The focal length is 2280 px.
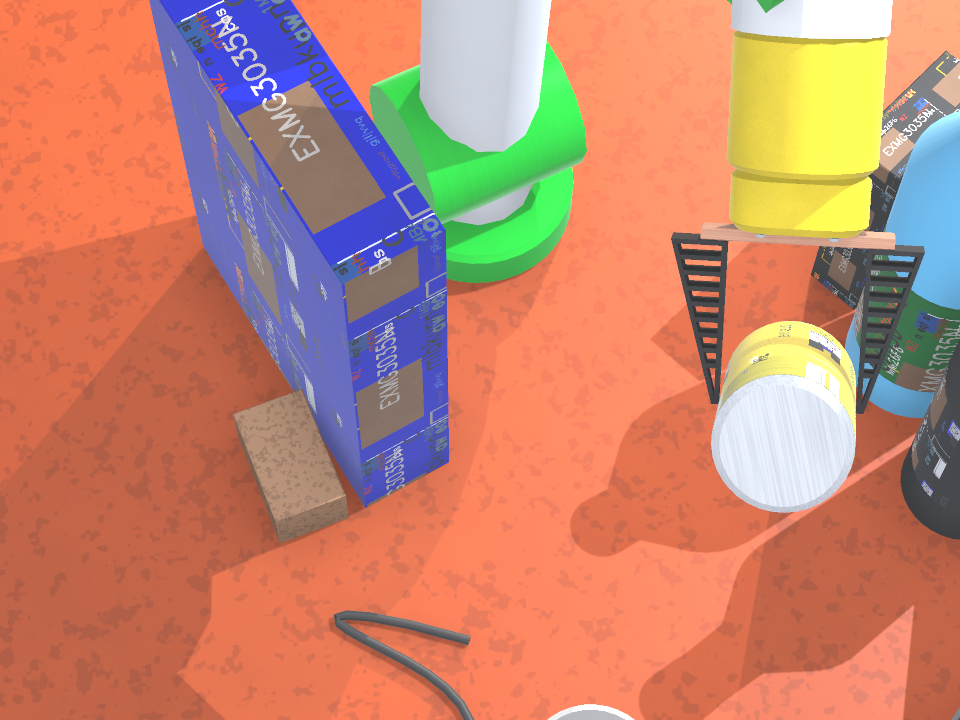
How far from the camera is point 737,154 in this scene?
1.058 meters

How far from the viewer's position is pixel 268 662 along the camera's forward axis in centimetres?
138.1

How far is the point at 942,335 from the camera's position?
4.411ft

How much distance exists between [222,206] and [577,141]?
0.225 m

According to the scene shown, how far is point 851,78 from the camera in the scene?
1032 millimetres

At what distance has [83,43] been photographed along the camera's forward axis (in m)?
1.569

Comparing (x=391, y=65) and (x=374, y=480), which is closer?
(x=374, y=480)

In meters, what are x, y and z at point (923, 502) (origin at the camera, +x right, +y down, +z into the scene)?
(0.273, 0.088, 1.401)

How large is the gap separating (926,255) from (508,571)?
327 millimetres

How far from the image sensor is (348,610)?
54.79 inches

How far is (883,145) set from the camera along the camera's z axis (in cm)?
134.0

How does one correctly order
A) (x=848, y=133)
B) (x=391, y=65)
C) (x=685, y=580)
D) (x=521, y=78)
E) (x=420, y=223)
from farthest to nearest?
1. (x=391, y=65)
2. (x=685, y=580)
3. (x=521, y=78)
4. (x=420, y=223)
5. (x=848, y=133)

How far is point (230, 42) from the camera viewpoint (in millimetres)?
1205

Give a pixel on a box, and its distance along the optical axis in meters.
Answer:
(291, 466), 1.394 meters

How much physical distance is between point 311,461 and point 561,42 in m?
0.368

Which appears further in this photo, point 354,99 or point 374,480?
point 374,480

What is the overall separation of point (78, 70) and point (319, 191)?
45.1 cm

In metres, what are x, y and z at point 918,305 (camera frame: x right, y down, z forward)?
(0.255, -0.032, 1.326)
